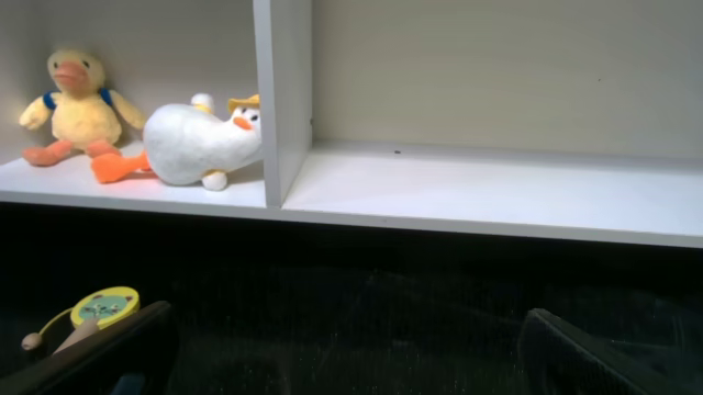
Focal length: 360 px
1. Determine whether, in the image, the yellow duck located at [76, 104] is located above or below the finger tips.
above
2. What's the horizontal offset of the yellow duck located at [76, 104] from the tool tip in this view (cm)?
left 29.8 cm
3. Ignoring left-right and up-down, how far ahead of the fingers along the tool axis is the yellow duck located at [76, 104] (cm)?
30.5 cm
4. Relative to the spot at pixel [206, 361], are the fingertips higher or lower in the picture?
higher
